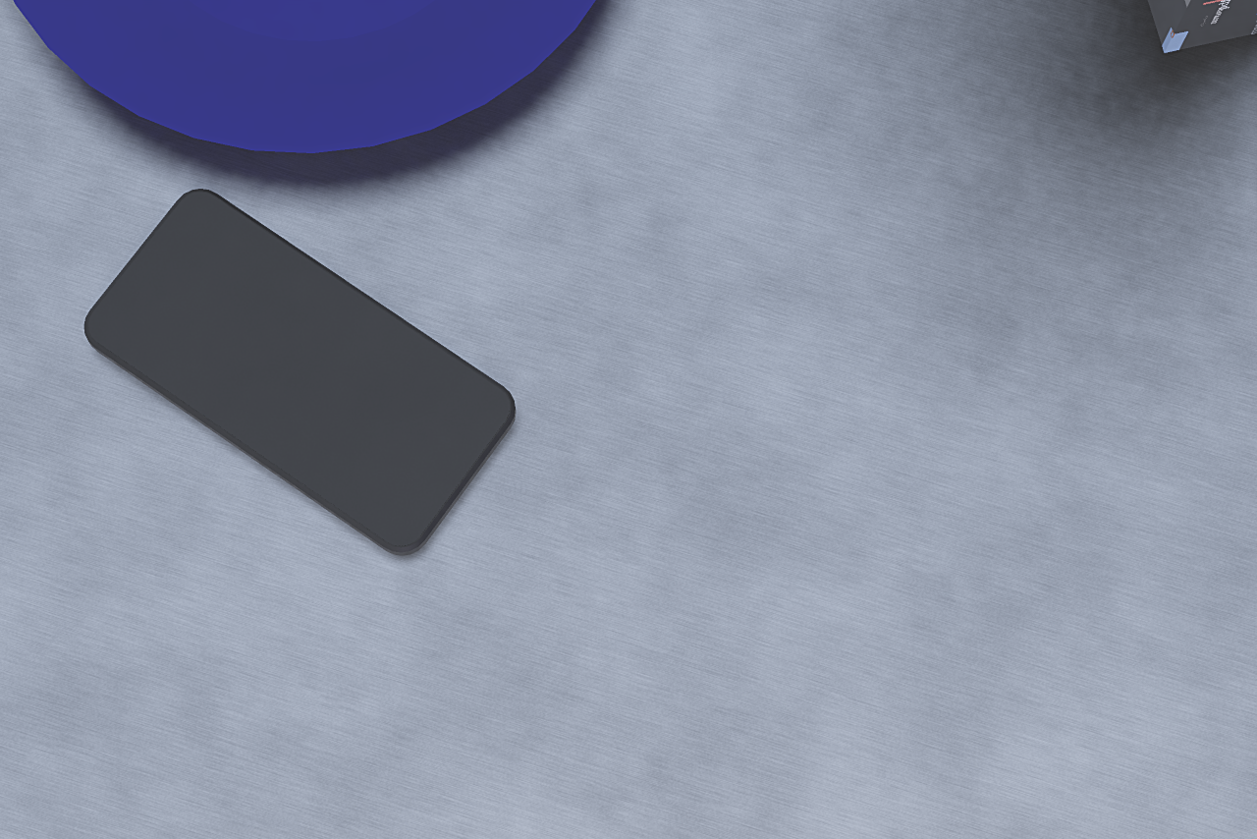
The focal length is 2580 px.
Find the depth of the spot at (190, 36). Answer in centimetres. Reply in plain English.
Along the camera's viewing axis, the spot at (190, 36) is 98.6 centimeters out.

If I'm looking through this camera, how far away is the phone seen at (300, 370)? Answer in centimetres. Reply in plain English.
In camera coordinates, the phone seen at (300, 370) has a depth of 94.9 centimeters.

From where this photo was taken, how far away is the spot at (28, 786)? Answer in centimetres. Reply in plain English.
The spot at (28, 786) appears at a camera distance of 91.4 centimeters.

